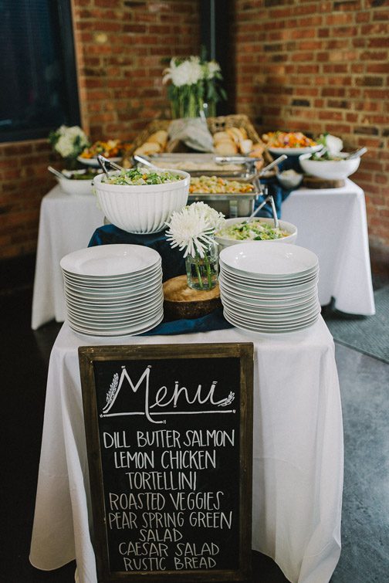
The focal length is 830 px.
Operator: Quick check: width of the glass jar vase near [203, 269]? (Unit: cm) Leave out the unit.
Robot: 9
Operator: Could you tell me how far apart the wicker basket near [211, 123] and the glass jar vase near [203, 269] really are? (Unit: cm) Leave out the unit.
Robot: 205
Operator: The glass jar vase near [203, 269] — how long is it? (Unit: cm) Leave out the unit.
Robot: 14
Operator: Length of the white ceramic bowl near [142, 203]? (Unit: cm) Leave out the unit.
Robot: 24
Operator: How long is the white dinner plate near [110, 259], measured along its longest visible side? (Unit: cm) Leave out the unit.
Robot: 26
